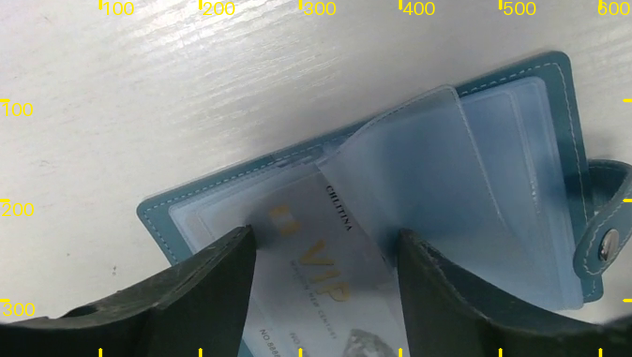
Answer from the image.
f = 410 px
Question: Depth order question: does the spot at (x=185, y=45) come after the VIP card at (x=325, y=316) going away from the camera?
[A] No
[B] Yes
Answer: [A]

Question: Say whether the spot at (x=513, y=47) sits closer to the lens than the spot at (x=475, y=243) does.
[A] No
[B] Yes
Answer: [B]

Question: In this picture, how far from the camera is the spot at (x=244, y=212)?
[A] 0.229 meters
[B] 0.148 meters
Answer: [B]

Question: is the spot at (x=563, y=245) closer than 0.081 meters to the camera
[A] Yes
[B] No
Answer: [B]

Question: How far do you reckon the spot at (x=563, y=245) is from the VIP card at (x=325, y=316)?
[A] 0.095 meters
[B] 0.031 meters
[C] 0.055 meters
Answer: [A]

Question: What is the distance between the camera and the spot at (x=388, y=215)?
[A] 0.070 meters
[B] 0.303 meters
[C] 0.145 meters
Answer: [C]

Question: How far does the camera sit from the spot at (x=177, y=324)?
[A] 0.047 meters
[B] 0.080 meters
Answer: [B]

